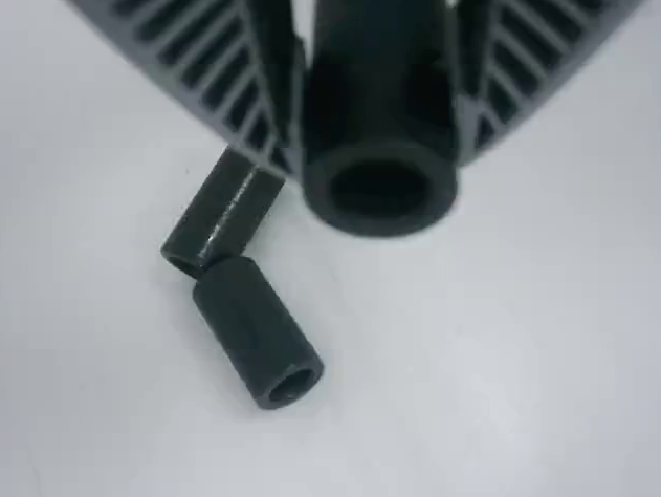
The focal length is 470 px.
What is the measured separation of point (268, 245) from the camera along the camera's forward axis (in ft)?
0.751

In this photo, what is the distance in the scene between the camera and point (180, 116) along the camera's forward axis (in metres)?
0.209

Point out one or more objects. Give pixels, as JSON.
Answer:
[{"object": "black sleeve", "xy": [381, 123]}]

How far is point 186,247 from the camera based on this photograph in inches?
7.83

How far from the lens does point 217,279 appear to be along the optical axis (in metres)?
0.203

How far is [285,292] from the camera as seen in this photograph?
0.237m

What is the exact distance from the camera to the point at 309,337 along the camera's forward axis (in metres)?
0.242

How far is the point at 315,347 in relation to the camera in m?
0.243

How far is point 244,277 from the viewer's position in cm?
20.5
